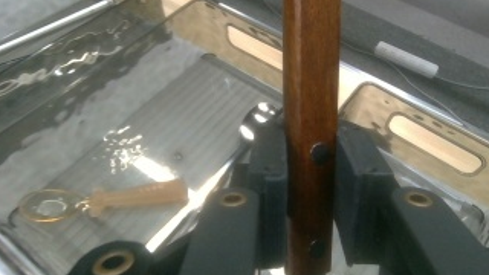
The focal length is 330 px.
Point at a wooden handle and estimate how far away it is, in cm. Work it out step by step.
Position in the image: (162, 193)
Endpoints: (89, 204), (185, 187)
Size in the image = sqrt((185 - 89)**2 + (204 - 187)**2) = 97 px
Physical size ~ 8.1 cm
Depth = focal length * physical size / size in the image = 330 * 8.1 / 97 = 27.6 cm
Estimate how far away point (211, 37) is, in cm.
38.0
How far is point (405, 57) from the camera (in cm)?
141.0
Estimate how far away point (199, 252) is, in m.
0.05
